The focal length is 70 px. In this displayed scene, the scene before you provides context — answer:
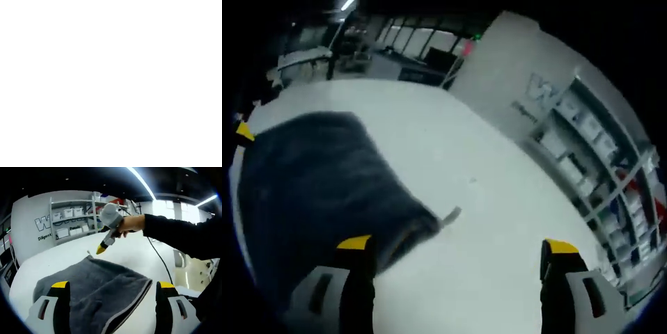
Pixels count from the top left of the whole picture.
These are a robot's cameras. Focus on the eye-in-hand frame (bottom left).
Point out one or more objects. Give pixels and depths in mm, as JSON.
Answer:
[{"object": "white tabletop", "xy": [69, 257], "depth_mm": 437}]

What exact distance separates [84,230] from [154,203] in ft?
17.269

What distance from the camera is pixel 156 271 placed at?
0.248 metres

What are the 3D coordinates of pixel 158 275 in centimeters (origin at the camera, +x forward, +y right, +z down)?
(22.6, 17.6, 9.4)

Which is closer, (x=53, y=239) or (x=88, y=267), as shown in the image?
(x=88, y=267)

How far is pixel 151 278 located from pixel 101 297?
0.177 meters

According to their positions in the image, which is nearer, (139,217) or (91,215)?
(139,217)

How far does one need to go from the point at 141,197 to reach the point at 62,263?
18.849ft

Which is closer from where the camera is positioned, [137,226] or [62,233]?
[137,226]

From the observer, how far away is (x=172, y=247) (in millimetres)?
436

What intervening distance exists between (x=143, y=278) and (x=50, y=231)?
2.767 m

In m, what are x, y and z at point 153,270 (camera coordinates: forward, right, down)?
(0.258, 0.170, 0.082)

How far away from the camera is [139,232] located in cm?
110.1

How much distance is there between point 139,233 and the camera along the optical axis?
0.989m

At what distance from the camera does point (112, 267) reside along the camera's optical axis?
27.9cm

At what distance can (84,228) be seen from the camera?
8.171ft

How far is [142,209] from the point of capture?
15.934 feet

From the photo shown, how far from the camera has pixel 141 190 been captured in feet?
9.297
